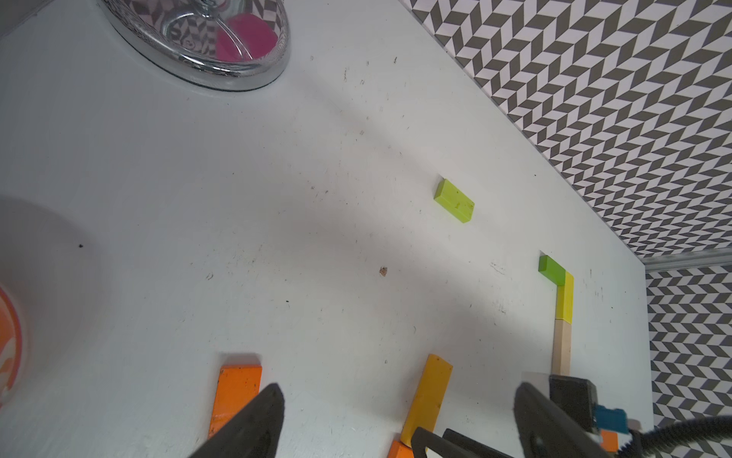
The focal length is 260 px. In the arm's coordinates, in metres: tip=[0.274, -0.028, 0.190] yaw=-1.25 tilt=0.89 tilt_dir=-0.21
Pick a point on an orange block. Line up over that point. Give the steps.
Orange block: at (240, 379)
Spot straight below the gripper: (287, 346)
Gap right in the picture ≈ -0.036 m
Gap up in the picture ≈ -0.020 m
Picture right, in the arm's axes = (cos(yaw), sin(yaw)) = (cos(-1.25), sin(-1.25)) = (0.315, -0.949)
Picture up, in the arm's axes = (-sin(yaw), cos(yaw)) = (0.949, 0.315)
Move = gap right * picture right + gap up * picture up = -0.036 * (0.315, -0.949) + (-0.020) * (0.949, 0.315) = (-0.030, 0.028) m
Target = tip + move = (0.274, -0.028) + (-0.030, 0.028) = (0.244, 0.000) m
Length of the move = sqrt((-0.030)^2 + 0.028^2) = 0.041 m
Lined up before the move (within 0.02 m)? 0.041 >= 0.02, so no
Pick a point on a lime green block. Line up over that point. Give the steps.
Lime green block: at (456, 202)
Spot straight below the gripper: (287, 346)
Gap right in the picture ≈ 0.209 m
Gap up in the picture ≈ 0.171 m
Picture right, in the arm's axes = (cos(yaw), sin(yaw)) = (cos(-1.25), sin(-1.25)) = (0.315, -0.949)
Picture up, in the arm's axes = (-sin(yaw), cos(yaw)) = (0.949, 0.315)
Move = gap right * picture right + gap up * picture up = 0.209 * (0.315, -0.949) + 0.171 * (0.949, 0.315) = (0.228, -0.144) m
Target = tip + move = (0.274, -0.028) + (0.228, -0.144) = (0.502, -0.172) m
Length of the move = sqrt(0.228^2 + (-0.144)^2) = 0.270 m
Lined up before the move (within 0.02 m)? 0.270 >= 0.02, so no
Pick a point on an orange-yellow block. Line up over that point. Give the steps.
Orange-yellow block: at (423, 414)
Spot straight below the gripper: (287, 346)
Gap right in the picture ≈ 0.145 m
Gap up in the picture ≈ -0.070 m
Picture right, in the arm's axes = (cos(yaw), sin(yaw)) = (cos(-1.25), sin(-1.25)) = (0.315, -0.949)
Picture up, in the arm's axes = (-sin(yaw), cos(yaw)) = (0.949, 0.315)
Move = gap right * picture right + gap up * picture up = 0.145 * (0.315, -0.949) + (-0.070) * (0.949, 0.315) = (-0.021, -0.160) m
Target = tip + move = (0.274, -0.028) + (-0.021, -0.160) = (0.253, -0.188) m
Length of the move = sqrt((-0.021)^2 + (-0.160)^2) = 0.161 m
Lined up before the move (within 0.02 m)? 0.161 >= 0.02, so no
